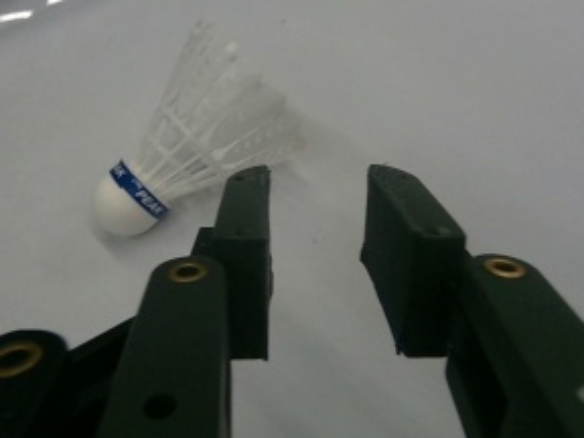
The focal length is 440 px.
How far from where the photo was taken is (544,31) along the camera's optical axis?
24.3 cm

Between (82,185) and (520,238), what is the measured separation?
182 mm

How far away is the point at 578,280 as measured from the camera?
160 mm

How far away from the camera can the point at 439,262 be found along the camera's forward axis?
0.079m

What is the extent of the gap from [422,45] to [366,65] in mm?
36

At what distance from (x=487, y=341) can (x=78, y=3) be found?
11.97 inches

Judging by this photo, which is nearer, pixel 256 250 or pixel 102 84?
pixel 256 250

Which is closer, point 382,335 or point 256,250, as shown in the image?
point 256,250

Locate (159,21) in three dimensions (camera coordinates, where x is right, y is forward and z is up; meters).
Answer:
(-0.079, 0.258, 0.118)

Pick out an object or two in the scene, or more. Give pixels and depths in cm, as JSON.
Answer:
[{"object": "white feather shuttlecock", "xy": [185, 163], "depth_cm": 16.0}]

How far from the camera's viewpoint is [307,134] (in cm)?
20.5

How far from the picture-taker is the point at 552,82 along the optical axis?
22.0 centimetres

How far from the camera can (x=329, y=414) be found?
0.454 ft

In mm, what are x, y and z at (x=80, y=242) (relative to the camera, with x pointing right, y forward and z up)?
(-85, 175, -9)

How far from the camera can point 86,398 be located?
6.5 cm

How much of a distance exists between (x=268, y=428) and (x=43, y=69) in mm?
218

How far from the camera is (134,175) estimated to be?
159 millimetres
